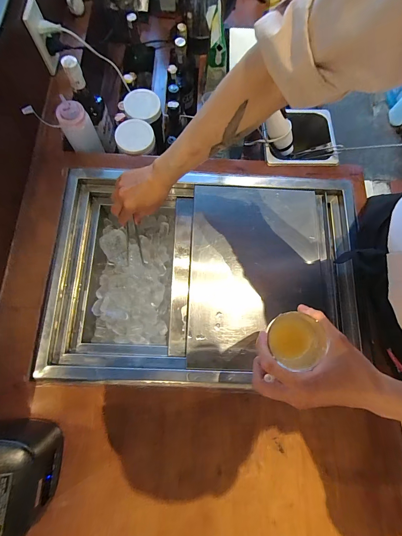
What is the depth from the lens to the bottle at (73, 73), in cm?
55.9
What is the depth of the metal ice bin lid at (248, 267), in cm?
55.0
